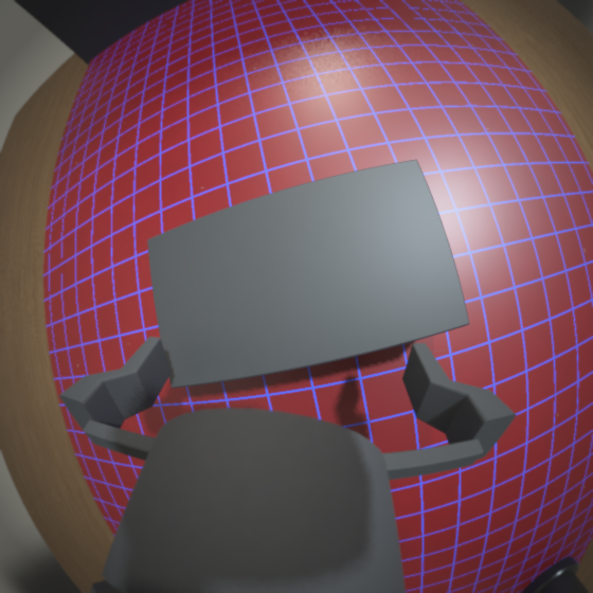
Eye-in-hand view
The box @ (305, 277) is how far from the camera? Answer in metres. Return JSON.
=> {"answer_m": 0.119}
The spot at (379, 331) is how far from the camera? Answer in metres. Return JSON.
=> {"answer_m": 0.112}
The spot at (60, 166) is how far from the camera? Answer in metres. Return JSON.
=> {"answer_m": 0.242}
